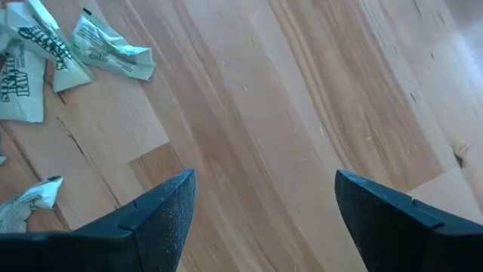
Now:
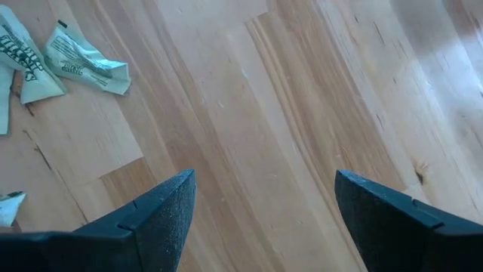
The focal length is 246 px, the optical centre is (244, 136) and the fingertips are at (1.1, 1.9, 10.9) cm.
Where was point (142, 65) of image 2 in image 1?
[165, 49]
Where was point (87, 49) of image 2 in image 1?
[112, 36]
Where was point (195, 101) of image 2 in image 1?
[218, 85]
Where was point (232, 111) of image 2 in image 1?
[257, 94]
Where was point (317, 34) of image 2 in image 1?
[345, 8]
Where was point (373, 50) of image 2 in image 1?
[408, 23]
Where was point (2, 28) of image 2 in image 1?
[32, 18]
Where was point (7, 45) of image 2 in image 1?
[37, 35]
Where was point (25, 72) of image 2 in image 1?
[55, 62]
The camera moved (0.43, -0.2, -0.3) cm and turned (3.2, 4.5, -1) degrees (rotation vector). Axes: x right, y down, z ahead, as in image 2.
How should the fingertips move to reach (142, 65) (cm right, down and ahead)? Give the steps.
Same point in image 1: (165, 49)
Lens distortion: small
Without the rotation = (165, 49) rotated by (-3.2, -4.5, 1) degrees = (146, 60)
Disparity in y = 60 − 65 = -5 px, too small to triangulate
Depth ≈ 16.9 cm
Right of the camera ≈ -7.1 cm
Down from the camera ≈ -5.0 cm
From the fingertips = (right, down, depth) − fingertips = (-7.1, -5.0, 16.9) − (1.1, 1.9, 10.9) = (-8.2, -6.9, 6.0) cm
Is that point where the fingertips would close? no
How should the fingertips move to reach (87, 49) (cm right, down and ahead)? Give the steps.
Same point in image 1: (112, 36)
Lens distortion: small
Without the rotation = (112, 36) rotated by (-3.2, -4.5, 1) degrees = (91, 45)
Disparity in x = 91 − 87 = 4 px, too small to triangulate
Depth ≈ 15.9 cm
Right of the camera ≈ -10.3 cm
Down from the camera ≈ -5.7 cm
From the fingertips = (right, down, depth) − fingertips = (-10.3, -5.7, 15.9) − (1.1, 1.9, 10.9) = (-11.4, -7.6, 5.0) cm
Is that point where the fingertips would close? no
